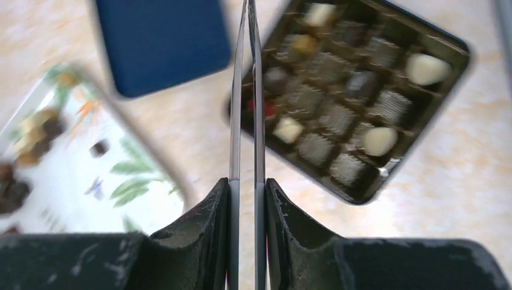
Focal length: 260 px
Q: Were the leaf-print tray near (111, 191) exchanged with an item placed at the very middle of the picture, in which direction, left or right, would the leaf-print tray near (111, 191) be carried?
A. left
B. right
A: B.
Q: Which half of the picture (left or right) would you mask so that the chocolate near (363, 83) disappears?
A. right
B. left
A: A.
